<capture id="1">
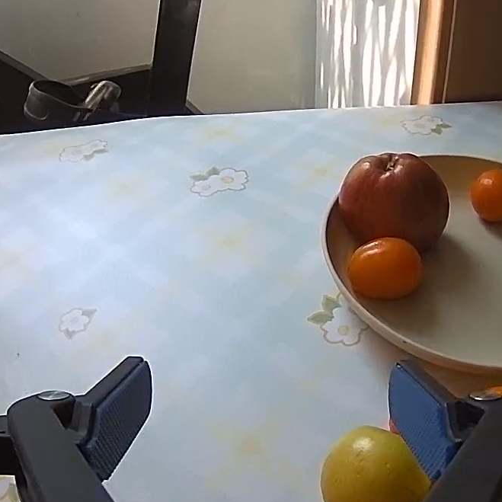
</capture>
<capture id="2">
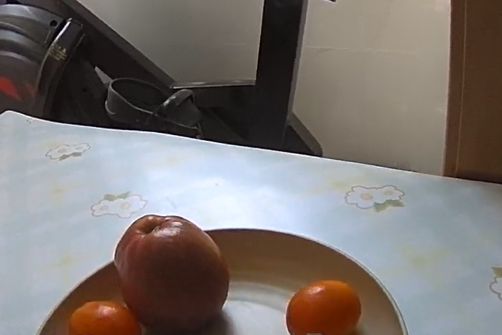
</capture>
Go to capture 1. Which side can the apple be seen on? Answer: right
